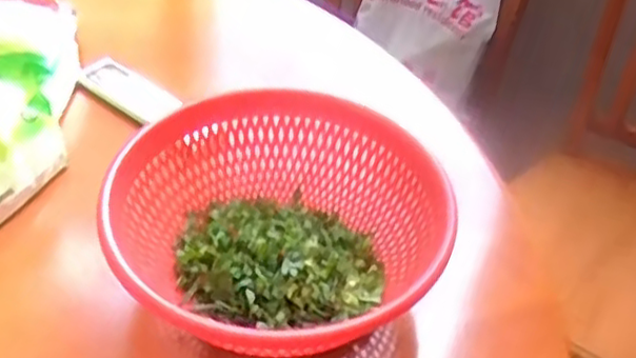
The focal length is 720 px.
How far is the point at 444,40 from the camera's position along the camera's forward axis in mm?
1241

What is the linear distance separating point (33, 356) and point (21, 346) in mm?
12

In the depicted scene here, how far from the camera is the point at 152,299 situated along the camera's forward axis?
46.7 cm

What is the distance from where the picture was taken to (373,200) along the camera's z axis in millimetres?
637

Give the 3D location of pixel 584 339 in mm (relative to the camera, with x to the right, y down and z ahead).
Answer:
(385, 232, 1021)

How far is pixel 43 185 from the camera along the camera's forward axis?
0.66m

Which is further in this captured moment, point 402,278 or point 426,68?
point 426,68

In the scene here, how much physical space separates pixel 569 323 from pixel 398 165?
0.52 m

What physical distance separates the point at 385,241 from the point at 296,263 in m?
0.10

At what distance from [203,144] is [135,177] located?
78 millimetres

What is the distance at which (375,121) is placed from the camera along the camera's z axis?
0.66 m

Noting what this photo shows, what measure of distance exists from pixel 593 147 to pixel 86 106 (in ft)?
2.81

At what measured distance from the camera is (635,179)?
1160mm

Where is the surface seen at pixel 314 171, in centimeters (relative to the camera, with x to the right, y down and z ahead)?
(-0.3, -0.7, 66.1)

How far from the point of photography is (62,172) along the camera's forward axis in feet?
2.24

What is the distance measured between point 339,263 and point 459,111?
0.92m

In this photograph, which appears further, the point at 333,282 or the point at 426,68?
the point at 426,68

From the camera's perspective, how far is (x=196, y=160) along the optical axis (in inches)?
24.80

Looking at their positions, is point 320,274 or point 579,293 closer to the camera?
point 320,274

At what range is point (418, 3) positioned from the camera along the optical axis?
4.197 feet

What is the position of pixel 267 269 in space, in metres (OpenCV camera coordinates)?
(-0.038, 0.069, 0.556)

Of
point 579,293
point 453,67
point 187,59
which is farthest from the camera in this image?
point 187,59

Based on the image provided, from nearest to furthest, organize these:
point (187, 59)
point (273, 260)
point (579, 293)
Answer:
point (273, 260), point (579, 293), point (187, 59)
